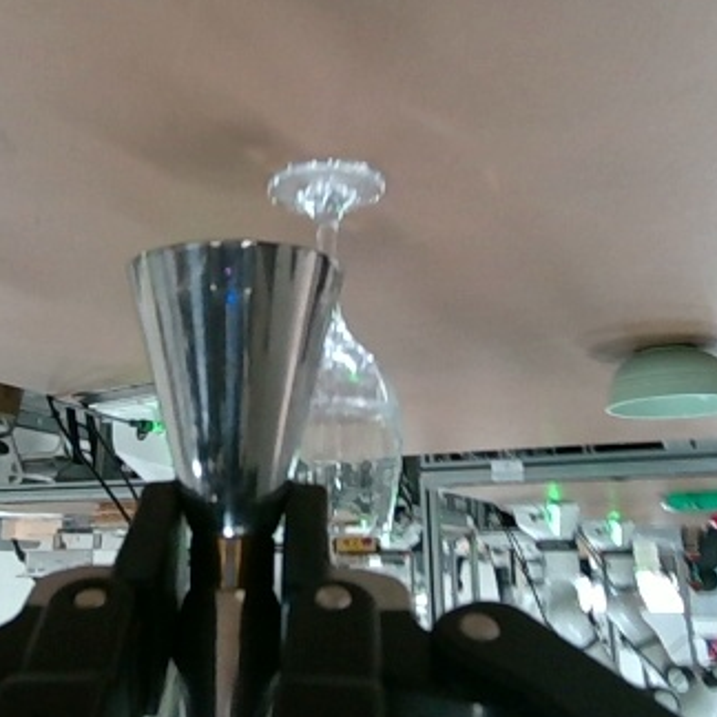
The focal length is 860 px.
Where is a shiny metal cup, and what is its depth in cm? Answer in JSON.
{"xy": [233, 366], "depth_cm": 14.2}
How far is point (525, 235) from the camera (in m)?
0.578
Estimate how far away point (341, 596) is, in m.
0.118
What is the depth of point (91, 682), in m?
0.093
